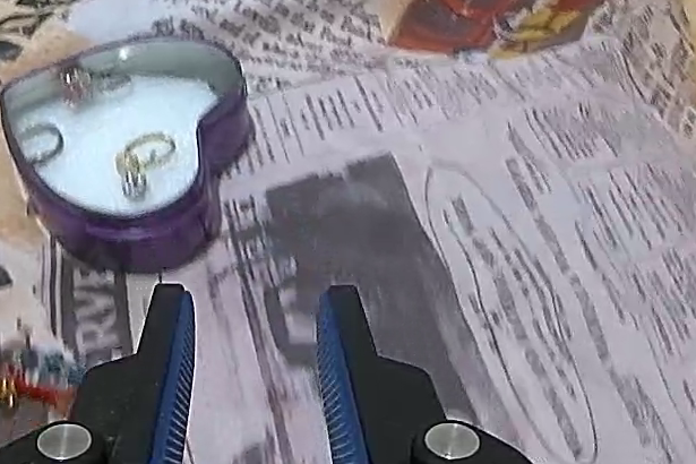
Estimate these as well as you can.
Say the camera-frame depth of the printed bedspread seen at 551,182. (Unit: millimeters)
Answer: 266 millimeters
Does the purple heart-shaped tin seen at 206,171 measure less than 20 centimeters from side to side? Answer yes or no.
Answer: yes
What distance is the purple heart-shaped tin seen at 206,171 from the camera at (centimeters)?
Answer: 24.9 centimeters
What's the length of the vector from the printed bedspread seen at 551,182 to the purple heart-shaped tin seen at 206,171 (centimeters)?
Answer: 14.0 centimeters
